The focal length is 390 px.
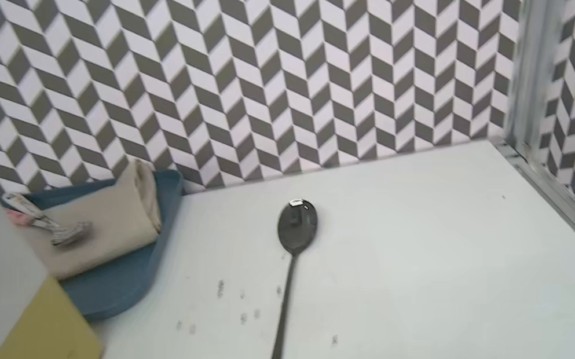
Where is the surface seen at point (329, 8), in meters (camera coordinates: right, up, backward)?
(0.049, 0.168, -0.432)

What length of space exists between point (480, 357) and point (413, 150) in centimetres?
31.1

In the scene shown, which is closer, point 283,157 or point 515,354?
point 515,354

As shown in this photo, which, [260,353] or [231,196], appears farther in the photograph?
[231,196]

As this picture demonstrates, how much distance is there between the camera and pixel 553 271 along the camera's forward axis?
0.303 m

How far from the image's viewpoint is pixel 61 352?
10.58 inches

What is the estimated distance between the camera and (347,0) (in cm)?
42.8

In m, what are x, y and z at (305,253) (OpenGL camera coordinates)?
(0.020, -0.069, -0.373)

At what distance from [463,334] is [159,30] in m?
0.403

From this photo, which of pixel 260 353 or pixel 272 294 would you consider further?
pixel 272 294

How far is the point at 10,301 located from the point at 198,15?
30.8 cm

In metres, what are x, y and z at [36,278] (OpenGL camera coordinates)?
(-0.158, -0.061, -0.260)

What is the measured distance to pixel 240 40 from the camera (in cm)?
44.9

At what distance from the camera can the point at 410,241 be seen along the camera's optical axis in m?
0.361

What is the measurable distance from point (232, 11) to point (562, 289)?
39.8 centimetres

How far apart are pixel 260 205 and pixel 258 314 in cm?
16.4

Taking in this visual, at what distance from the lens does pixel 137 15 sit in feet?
1.425

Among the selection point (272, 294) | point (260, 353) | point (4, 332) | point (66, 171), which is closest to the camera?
point (4, 332)

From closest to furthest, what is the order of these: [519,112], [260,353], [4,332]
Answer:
[4,332]
[260,353]
[519,112]

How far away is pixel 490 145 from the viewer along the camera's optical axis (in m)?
0.492

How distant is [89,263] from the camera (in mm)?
401

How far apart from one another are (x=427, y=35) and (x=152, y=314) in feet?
1.299

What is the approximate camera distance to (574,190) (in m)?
0.407
